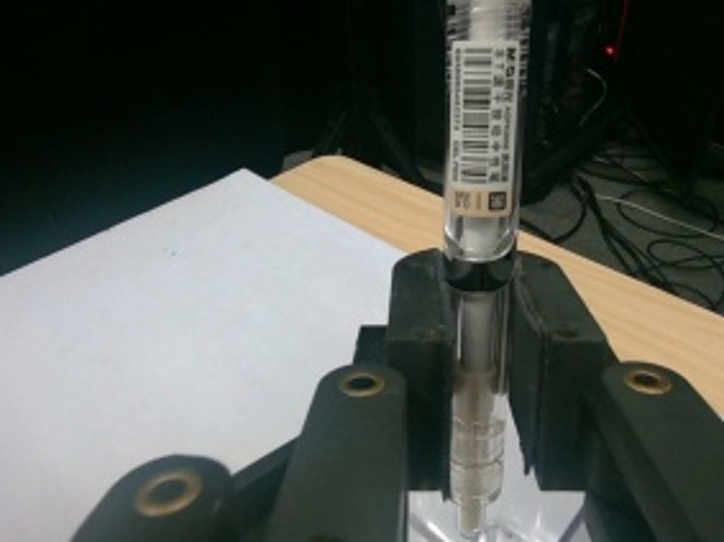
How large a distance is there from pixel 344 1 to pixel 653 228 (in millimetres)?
966

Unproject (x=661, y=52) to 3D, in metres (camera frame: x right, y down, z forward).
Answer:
(0.868, -0.636, 1.514)

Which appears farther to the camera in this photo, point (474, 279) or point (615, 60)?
point (615, 60)

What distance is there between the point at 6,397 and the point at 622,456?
1.085 feet

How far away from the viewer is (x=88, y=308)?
1.182ft

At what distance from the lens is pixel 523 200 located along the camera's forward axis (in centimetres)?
153.1

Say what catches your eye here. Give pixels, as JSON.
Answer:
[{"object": "clear pen", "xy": [482, 152]}]

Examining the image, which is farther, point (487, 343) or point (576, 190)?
point (576, 190)

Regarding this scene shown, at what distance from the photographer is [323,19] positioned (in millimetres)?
1280

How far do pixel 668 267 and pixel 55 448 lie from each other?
1343 mm

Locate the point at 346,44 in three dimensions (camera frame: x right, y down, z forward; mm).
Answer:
(-32, -526, 1295)

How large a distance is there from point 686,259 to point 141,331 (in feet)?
4.386

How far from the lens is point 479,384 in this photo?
0.091m

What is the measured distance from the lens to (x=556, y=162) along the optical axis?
154.2 cm

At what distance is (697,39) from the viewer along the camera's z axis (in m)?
1.328

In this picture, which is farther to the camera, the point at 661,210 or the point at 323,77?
the point at 661,210

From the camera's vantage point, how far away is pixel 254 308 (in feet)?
1.137

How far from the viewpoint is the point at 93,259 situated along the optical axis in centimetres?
40.1
